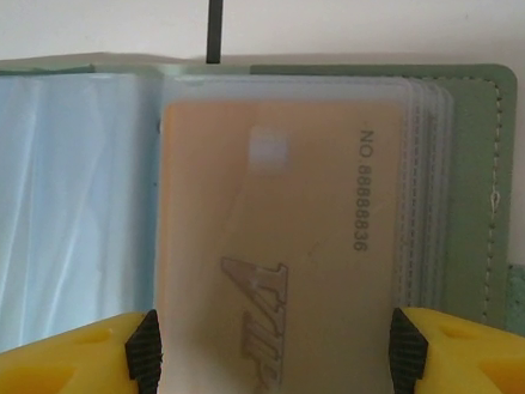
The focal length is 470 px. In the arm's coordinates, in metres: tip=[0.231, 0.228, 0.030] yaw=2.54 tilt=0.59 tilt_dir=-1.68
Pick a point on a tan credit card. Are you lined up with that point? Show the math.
Tan credit card: pixel (279, 191)
Where the gripper would land: (282, 326)
Gap right in the image ≈ 0.000 m
Gap up in the image ≈ 0.029 m
Image right, in the arm's axes = (cos(yaw), sin(yaw)) = (cos(2.54), sin(2.54)) = (-0.824, 0.566)
Image up, in the arm's axes = (-sin(yaw), cos(yaw)) = (-0.566, -0.824)
Move = gap right · image right + gap up · image up = 0.000 · (-0.824, 0.566) + 0.029 · (-0.566, -0.824) = (-0.016, -0.024) m
Target = tip + move = (0.231, 0.228) + (-0.016, -0.024) = (0.215, 0.204) m
Length of the move = √((-0.016)² + (-0.024)²) = 0.029 m
Lined up (within 0.02 m)? 0.029 ≥ 0.02, so no
